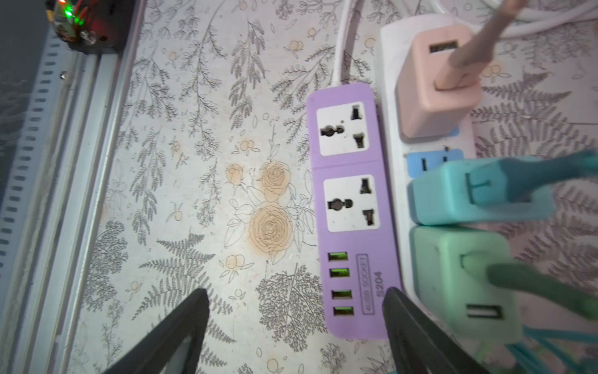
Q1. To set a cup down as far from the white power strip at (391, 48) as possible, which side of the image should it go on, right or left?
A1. Left.

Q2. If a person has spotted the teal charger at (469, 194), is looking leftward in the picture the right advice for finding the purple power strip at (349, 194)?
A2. Yes.

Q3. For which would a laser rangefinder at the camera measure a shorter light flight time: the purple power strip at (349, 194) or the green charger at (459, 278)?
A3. The green charger.

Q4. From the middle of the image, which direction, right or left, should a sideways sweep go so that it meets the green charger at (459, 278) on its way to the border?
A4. Right.

